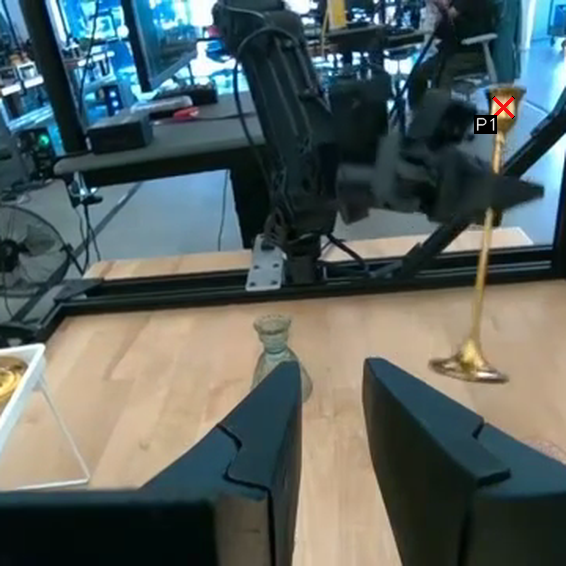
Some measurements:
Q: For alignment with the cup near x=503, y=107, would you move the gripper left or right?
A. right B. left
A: A.
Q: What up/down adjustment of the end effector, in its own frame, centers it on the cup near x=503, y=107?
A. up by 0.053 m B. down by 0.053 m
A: A.
